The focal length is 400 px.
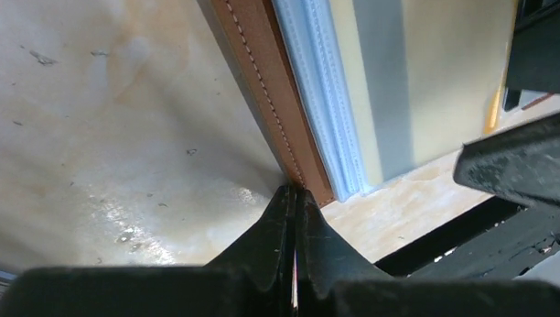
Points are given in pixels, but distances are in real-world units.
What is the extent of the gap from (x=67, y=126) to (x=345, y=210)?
0.116 meters

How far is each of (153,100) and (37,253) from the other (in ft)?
0.208

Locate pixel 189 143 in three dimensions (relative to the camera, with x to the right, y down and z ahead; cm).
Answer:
(-2.7, -0.5, 11.8)

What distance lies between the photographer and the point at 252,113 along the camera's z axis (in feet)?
0.393

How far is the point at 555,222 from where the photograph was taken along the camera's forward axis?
0.952 ft

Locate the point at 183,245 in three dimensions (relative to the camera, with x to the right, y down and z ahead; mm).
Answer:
(-36, 32, 148)

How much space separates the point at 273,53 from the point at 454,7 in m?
0.053

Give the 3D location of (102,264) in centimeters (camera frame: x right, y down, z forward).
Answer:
(-6.1, 3.6, 13.8)

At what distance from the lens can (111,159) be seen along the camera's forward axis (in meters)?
0.112

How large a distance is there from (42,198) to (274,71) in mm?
73

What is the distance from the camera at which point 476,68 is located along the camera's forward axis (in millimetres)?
127

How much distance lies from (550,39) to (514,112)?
0.056 m

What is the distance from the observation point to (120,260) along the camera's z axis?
140mm

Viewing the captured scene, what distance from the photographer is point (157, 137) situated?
0.113m

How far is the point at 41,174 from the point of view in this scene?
10.6 cm

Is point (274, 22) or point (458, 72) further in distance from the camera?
point (458, 72)

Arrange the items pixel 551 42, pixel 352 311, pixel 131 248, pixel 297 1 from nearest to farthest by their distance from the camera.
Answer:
pixel 352 311
pixel 297 1
pixel 551 42
pixel 131 248

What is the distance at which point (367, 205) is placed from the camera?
0.591ft

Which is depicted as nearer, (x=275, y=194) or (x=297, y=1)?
(x=297, y=1)

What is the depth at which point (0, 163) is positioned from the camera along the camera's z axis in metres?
0.100

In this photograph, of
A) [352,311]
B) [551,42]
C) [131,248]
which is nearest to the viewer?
[352,311]

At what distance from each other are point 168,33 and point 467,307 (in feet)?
0.283

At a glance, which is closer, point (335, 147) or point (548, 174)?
point (548, 174)
